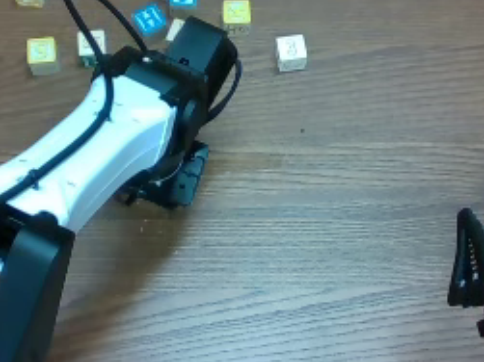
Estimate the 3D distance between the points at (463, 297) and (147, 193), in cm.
29.8
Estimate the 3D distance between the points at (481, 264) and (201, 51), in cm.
28.2
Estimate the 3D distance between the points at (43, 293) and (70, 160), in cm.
9.9
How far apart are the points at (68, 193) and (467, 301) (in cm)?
35.2
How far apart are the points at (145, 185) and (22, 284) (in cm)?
34.7
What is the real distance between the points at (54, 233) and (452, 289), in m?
0.384
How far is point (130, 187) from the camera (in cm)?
82.3
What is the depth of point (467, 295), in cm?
69.9
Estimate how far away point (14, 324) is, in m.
0.479
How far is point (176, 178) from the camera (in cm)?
82.8
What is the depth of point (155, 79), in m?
0.643
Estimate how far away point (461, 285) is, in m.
0.721
